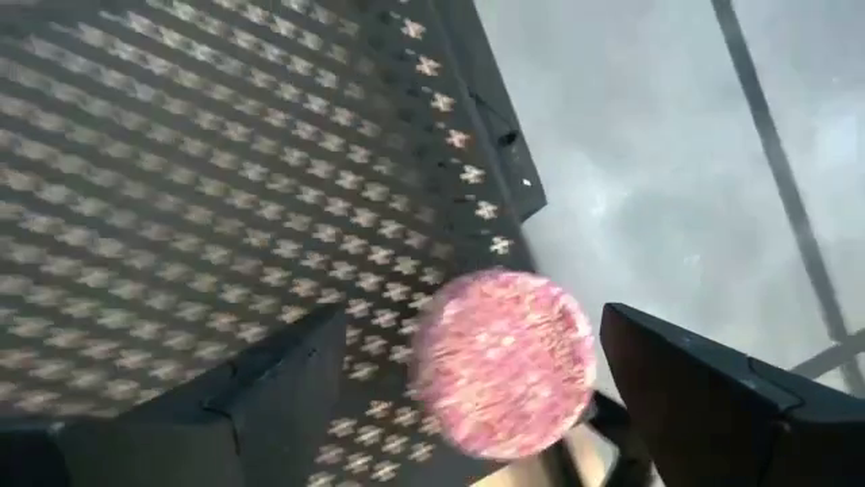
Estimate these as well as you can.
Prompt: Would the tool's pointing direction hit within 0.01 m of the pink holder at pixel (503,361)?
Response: No

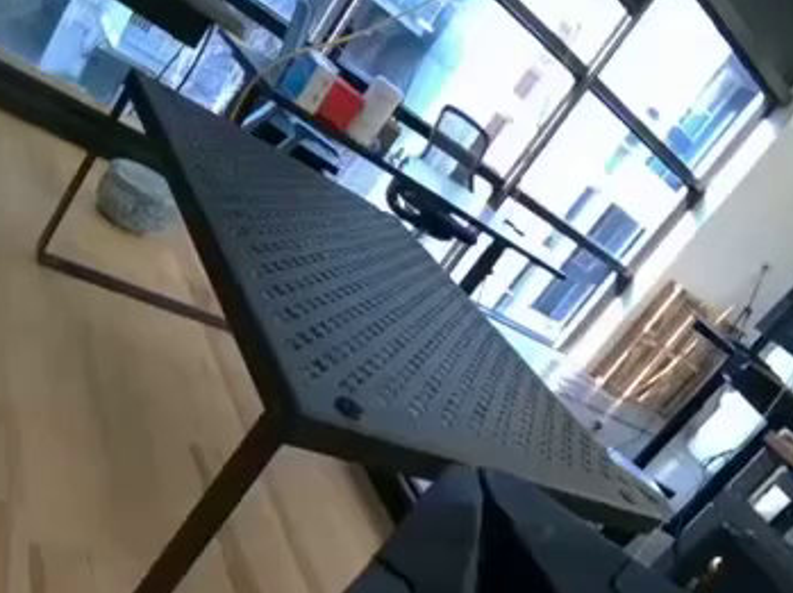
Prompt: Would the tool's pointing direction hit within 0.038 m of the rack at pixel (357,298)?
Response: No

